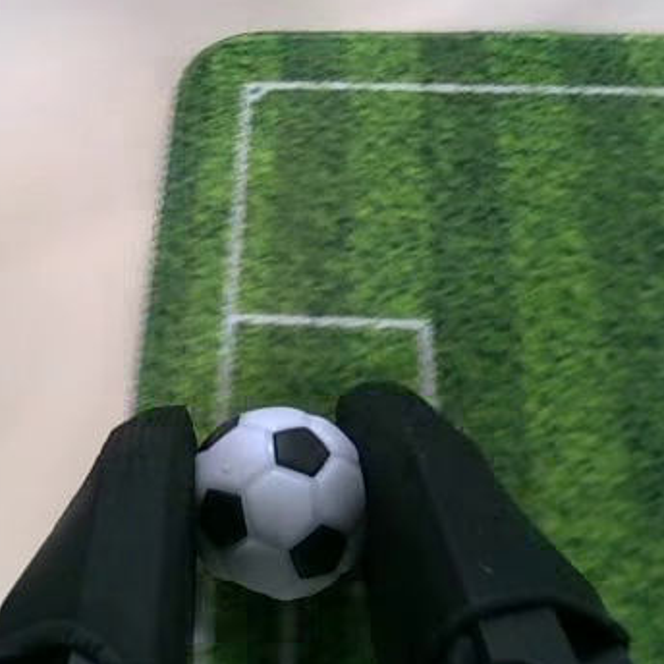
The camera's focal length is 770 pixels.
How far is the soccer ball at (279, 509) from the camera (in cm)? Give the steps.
True span ≈ 2.1 cm
Opposite edges: (279, 408), (279, 599)
Apparent span = 599 - 408 = 191 px
Depth = focal length * true span / apparent span = 770 * 2.1 / 191 = 8.5 cm
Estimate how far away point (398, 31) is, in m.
0.142
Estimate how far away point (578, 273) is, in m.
0.122
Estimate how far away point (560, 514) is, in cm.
10.5
